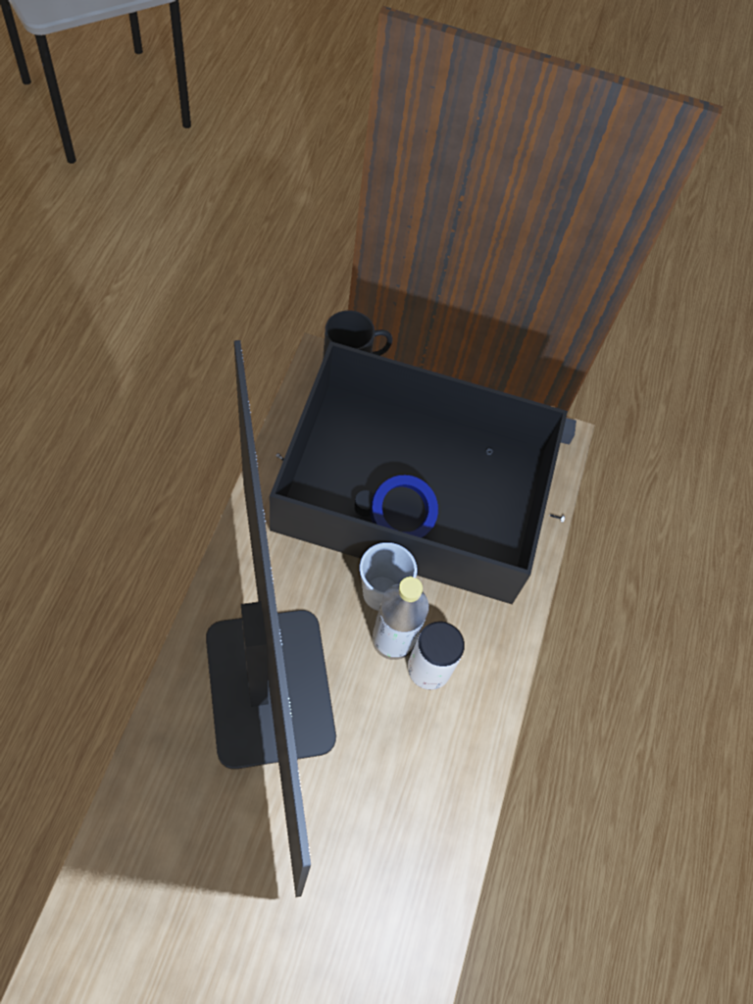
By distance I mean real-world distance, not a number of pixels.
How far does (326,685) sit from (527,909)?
0.943 metres

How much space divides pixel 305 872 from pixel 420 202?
4.284ft

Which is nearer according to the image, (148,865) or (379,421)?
(148,865)

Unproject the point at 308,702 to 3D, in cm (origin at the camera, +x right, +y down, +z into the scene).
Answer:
(-9.9, 29.0, 133.5)

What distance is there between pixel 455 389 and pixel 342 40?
2.209m

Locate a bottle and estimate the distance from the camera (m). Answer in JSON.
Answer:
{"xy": [400, 619], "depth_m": 1.250}

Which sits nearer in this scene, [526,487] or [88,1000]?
[88,1000]

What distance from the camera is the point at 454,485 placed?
5.026ft

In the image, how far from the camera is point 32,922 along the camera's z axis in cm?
186.1

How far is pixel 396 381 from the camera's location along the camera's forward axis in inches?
60.31

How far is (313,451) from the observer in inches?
60.48

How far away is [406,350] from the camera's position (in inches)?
85.98

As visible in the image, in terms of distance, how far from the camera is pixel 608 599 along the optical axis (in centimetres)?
231.1

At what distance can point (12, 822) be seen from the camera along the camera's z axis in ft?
6.374

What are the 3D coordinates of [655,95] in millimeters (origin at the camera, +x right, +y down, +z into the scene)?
(437, -637, 1445)

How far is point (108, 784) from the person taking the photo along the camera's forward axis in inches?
49.87

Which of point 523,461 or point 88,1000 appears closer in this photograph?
point 88,1000

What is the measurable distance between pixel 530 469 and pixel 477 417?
12.6 centimetres
